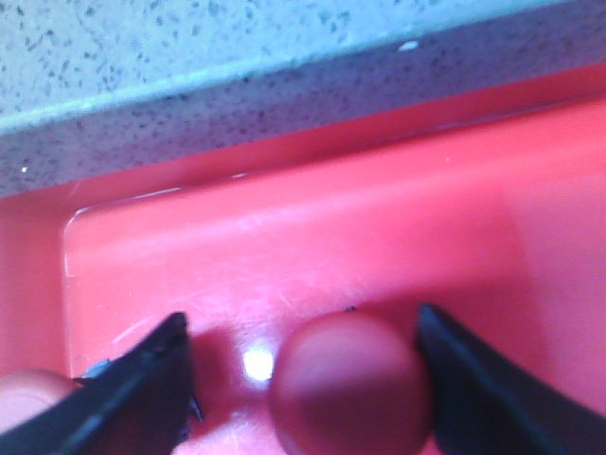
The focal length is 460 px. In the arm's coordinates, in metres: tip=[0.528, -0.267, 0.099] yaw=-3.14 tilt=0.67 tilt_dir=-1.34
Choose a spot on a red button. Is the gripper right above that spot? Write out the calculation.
Red button: pixel (350, 385)
Going straight down, the gripper lands at: (309, 343)
Error right in the picture ≈ 0.010 m
Error up in the picture ≈ -0.010 m
Picture right, in the arm's axes = (cos(yaw), sin(yaw)) = (cos(-3.14), sin(-3.14)) = (-1.000, -0.002)
Picture up, in the arm's axes = (-sin(yaw), cos(yaw)) = (0.002, -1.000)
Move = error right × picture right + error up × picture up = 0.010 × (-1.000, -0.002) + (-0.010) × (0.002, -1.000) = (-0.010, 0.010) m
Goal = tip + move = (0.528, -0.267) + (-0.010, 0.010) = (0.518, -0.257) m
Length of the move = √((-0.010)² + 0.010²) = 0.014 m
Lined up (within 0.02 m)? 0.014 < 0.02, so yes
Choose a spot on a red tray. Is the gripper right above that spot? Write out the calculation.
Red tray: pixel (331, 227)
Going straight down, the gripper lands at: (309, 343)
Error right in the picture ≈ -0.001 m
Error up in the picture ≈ 0.047 m
Picture right, in the arm's axes = (cos(yaw), sin(yaw)) = (cos(-3.14), sin(-3.14)) = (-1.000, -0.002)
Picture up, in the arm's axes = (-sin(yaw), cos(yaw)) = (0.002, -1.000)
Move = error right × picture right + error up × picture up = -0.001 × (-1.000, -0.002) + 0.047 × (0.002, -1.000) = (0.001, -0.047) m
Goal = tip + move = (0.528, -0.267) + (0.001, -0.047) = (0.529, -0.314) m
Length of the move = √(0.001² + (-0.047)²) = 0.047 m
Lined up (within 0.02 m)? 0.047 ≥ 0.02, so no
